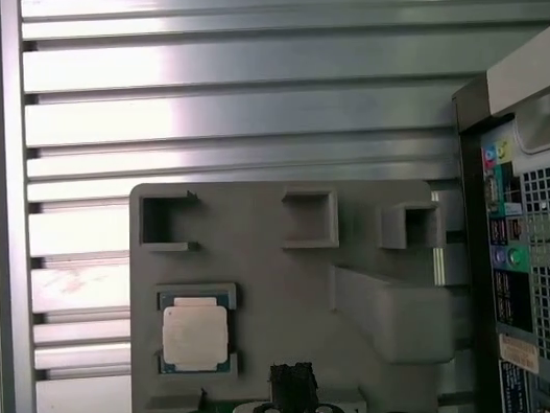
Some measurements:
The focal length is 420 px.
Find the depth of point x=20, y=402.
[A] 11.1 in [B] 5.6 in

[A] 11.1 in

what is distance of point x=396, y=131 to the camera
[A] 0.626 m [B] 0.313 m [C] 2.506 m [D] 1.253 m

[B] 0.313 m

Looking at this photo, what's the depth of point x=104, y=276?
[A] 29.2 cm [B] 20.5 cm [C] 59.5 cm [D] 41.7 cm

[A] 29.2 cm

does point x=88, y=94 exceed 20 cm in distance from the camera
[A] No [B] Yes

[B] Yes

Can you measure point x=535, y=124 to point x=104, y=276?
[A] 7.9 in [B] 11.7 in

[B] 11.7 in

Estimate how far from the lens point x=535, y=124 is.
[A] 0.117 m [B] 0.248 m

[B] 0.248 m

